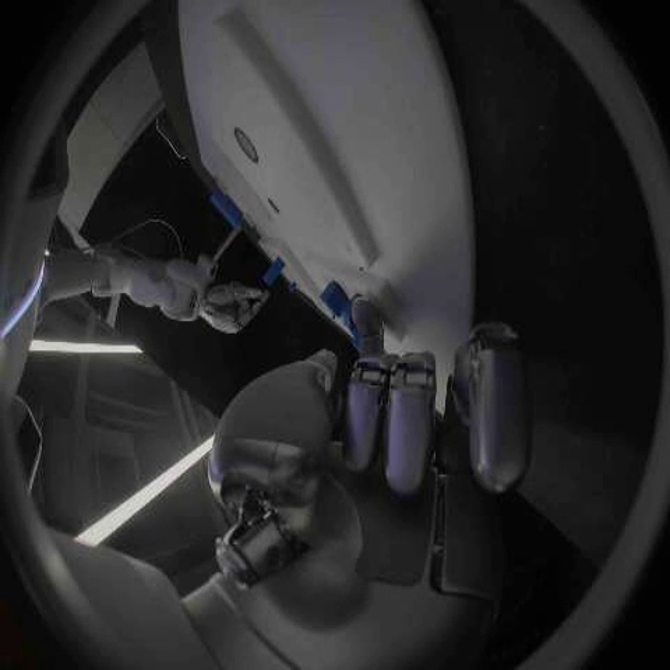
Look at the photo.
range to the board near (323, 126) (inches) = 2.3
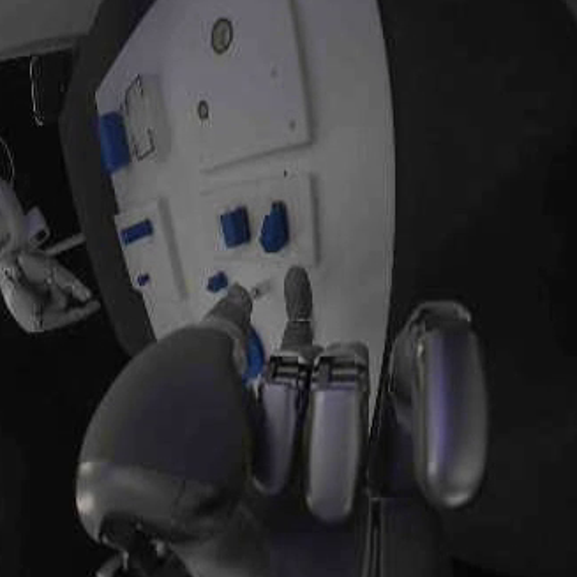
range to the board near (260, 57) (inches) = 5.3
